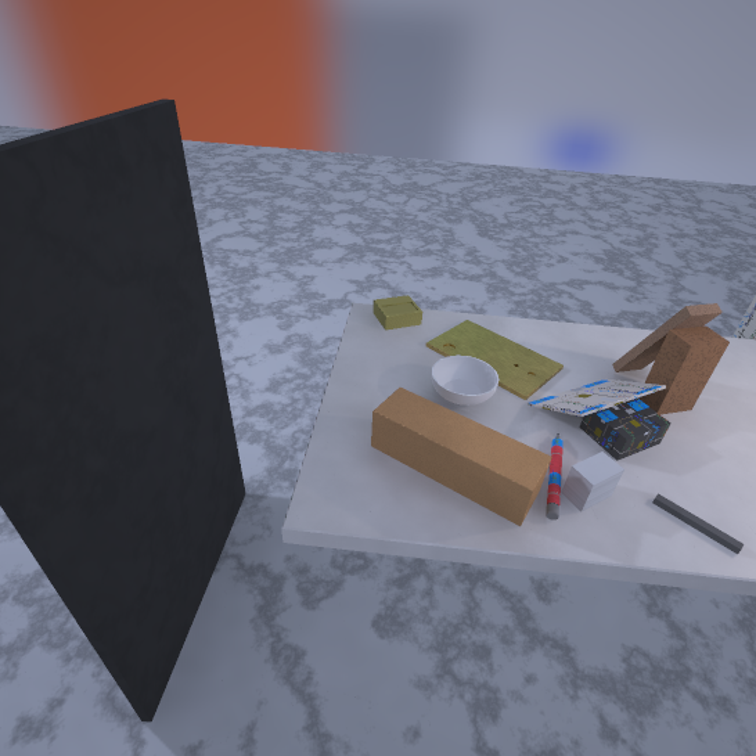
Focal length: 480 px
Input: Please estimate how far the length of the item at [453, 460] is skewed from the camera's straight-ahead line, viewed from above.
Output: 57 degrees
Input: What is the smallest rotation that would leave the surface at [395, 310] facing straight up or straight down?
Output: 4 degrees
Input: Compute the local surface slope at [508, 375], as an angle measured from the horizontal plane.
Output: 0 degrees
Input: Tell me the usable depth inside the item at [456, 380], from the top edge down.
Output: 1.3 in
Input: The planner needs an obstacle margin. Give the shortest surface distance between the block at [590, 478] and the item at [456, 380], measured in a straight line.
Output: 6.5 in
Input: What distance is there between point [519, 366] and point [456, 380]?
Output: 4.6 in
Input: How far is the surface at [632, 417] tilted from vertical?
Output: 90 degrees
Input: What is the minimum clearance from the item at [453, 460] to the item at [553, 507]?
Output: 0.3 in
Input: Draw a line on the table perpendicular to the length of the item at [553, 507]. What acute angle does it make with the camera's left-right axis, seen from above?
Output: 18 degrees
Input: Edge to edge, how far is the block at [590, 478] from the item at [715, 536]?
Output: 1.9 in
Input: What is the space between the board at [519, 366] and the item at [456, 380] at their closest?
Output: 0.6 in
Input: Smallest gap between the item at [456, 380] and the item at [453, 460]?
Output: 2.6 in
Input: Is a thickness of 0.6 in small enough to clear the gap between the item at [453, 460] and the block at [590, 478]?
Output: yes
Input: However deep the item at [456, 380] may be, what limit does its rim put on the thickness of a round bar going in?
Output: 3.8 in
